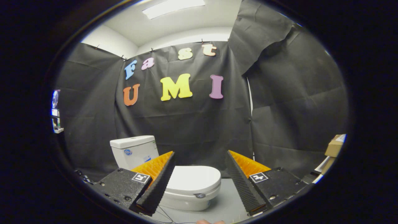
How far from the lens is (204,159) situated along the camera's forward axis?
1.138 m

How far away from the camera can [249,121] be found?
98.8 centimetres

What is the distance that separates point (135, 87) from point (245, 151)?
175.2cm

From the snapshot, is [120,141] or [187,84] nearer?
[120,141]

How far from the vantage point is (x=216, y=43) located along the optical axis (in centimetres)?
112.0

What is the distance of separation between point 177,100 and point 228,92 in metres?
0.605

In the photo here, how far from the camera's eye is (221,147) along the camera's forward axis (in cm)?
112.3

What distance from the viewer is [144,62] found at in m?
1.178

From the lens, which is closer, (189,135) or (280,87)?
(280,87)

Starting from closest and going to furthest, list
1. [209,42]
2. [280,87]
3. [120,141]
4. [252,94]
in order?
[120,141]
[280,87]
[252,94]
[209,42]

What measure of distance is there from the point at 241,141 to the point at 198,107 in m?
0.679

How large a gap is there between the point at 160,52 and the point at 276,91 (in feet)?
5.335

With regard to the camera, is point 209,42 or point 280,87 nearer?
point 280,87

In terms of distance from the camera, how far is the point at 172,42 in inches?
49.44

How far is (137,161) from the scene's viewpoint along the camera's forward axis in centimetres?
45.4

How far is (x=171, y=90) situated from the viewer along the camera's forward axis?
1139 mm

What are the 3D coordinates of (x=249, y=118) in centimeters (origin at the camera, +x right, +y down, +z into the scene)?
(50.2, 5.9, 97.2)

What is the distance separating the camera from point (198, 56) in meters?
1.129

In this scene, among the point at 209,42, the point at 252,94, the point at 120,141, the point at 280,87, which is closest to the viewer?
the point at 120,141

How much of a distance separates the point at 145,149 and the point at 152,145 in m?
0.092

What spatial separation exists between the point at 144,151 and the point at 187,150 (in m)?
0.666

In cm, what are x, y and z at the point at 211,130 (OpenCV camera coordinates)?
(10.9, 22.1, 114.1)

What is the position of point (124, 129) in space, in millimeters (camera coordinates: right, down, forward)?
(-1167, 282, 1139)
